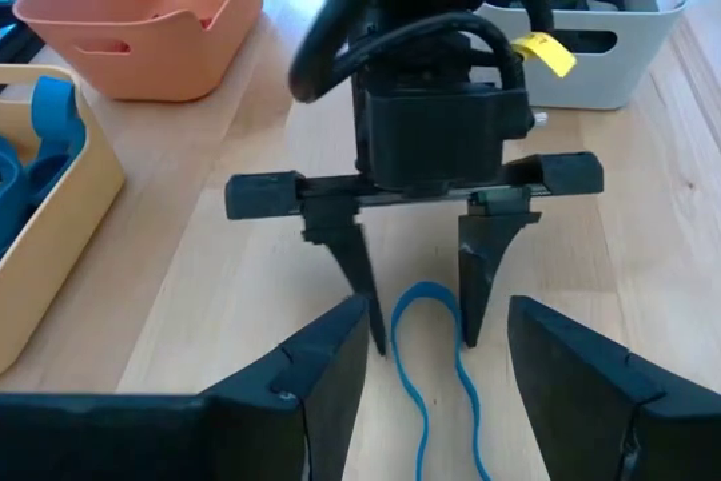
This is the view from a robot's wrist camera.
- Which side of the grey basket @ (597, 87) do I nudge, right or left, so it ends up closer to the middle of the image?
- right
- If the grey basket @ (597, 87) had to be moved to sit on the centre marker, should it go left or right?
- left
